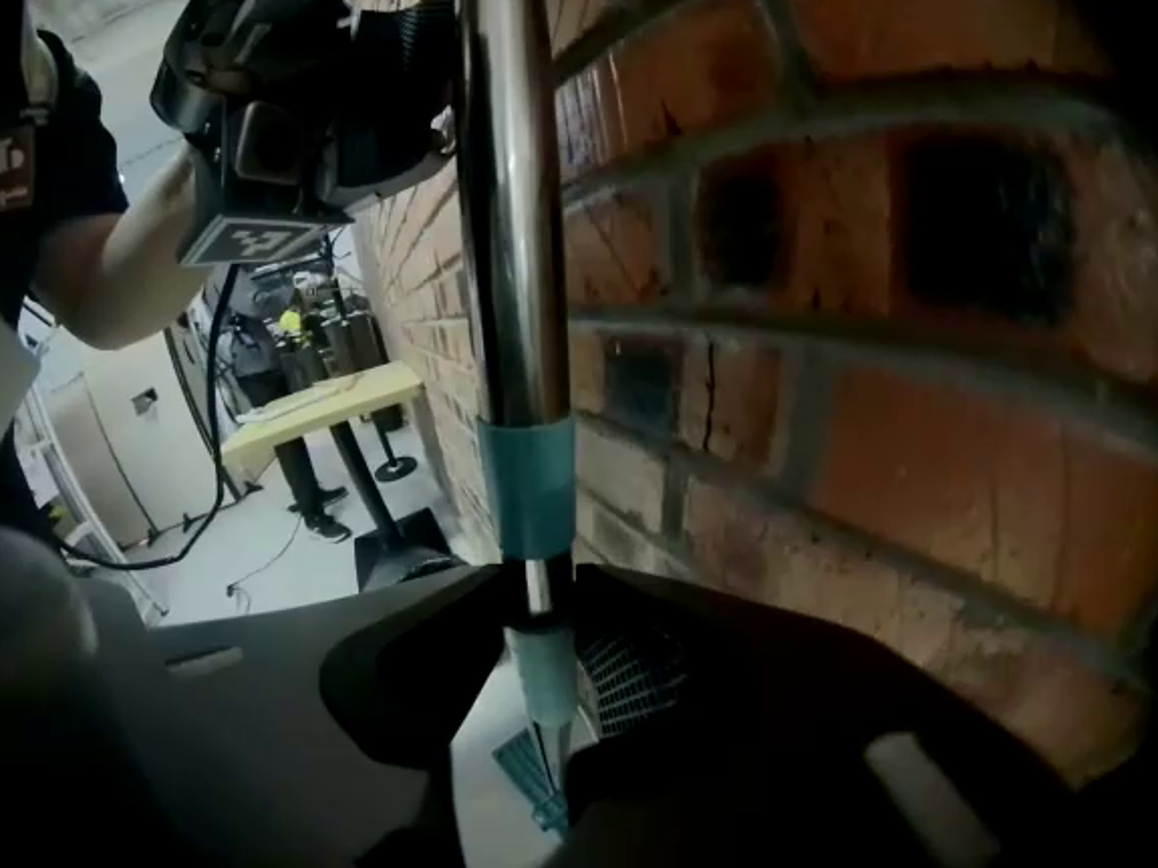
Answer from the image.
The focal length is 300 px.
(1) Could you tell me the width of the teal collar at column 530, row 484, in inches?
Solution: 1.0 inches
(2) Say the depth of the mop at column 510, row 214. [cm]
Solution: 6.4 centimeters
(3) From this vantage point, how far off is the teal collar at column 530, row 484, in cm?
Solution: 8.6 centimeters
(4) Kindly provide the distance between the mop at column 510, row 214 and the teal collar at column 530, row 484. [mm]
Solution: 71 millimeters
